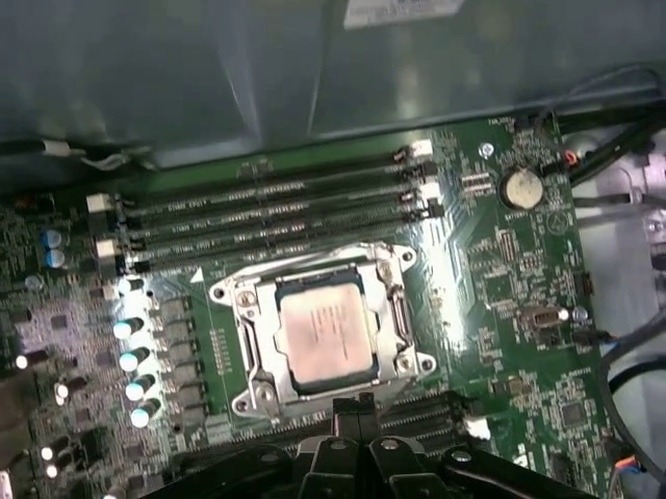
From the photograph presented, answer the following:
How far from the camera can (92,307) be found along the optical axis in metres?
0.193

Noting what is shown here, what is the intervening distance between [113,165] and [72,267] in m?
0.054

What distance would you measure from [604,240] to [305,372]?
18.7cm

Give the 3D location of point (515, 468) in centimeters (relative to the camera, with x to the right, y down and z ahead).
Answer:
(4.6, 5.3, 10.1)

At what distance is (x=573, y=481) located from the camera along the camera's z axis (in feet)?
0.712

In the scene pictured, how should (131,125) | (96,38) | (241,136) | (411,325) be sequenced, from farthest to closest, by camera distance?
(411,325), (241,136), (131,125), (96,38)

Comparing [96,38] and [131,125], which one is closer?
[96,38]

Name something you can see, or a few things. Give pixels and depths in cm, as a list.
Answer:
- cpu (324, 331): 19.6 cm

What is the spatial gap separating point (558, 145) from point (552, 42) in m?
0.094

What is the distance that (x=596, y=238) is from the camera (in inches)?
9.33

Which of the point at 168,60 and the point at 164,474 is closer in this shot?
the point at 168,60

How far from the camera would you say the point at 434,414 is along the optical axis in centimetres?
20.6

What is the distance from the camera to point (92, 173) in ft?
0.601

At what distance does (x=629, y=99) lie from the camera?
232 mm

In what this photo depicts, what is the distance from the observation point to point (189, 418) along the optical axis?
0.190 metres

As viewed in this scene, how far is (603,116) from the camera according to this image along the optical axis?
238 mm

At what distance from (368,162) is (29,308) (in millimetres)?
174

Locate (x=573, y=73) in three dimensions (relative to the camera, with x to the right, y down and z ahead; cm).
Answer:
(10.3, -7.7, 17.3)
